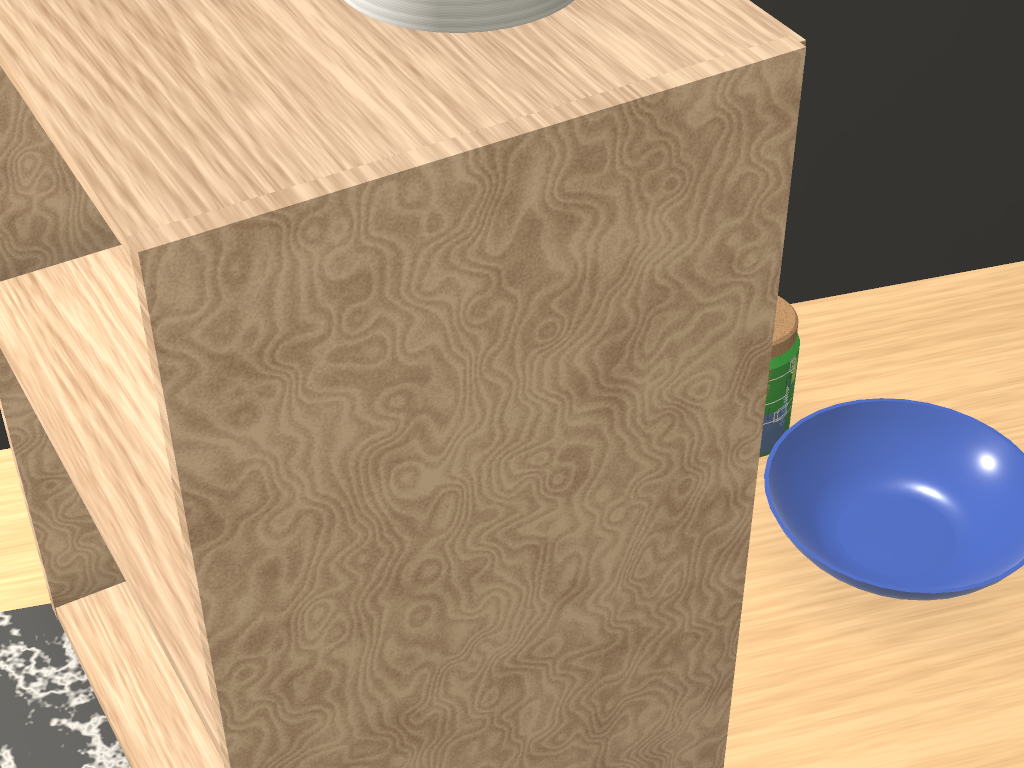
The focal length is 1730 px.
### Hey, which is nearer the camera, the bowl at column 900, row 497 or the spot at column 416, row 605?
I'd say the spot at column 416, row 605.

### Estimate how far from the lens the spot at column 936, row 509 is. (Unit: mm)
1162 millimeters, roughly.

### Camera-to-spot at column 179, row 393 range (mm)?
It's roughly 564 millimeters from the lens.

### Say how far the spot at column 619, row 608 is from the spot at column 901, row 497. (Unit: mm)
They're about 467 millimeters apart.

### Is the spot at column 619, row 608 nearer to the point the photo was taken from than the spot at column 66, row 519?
yes

